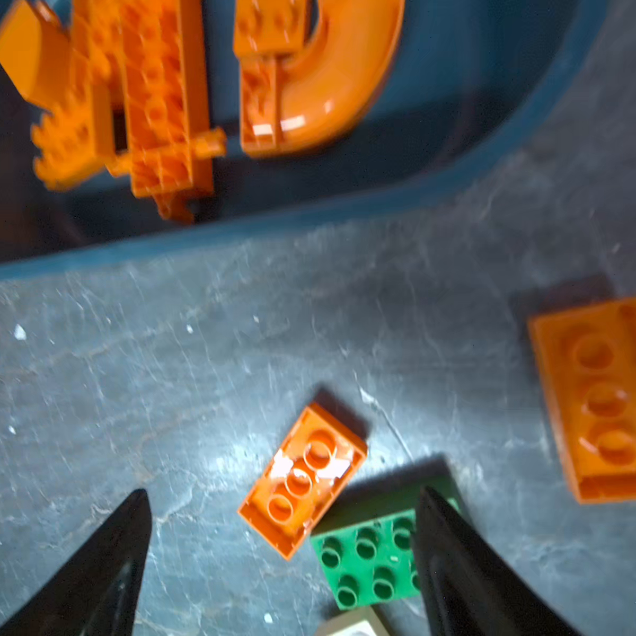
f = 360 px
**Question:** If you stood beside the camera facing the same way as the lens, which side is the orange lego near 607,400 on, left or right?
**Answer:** Right

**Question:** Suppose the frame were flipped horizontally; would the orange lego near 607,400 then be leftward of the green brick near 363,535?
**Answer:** Yes

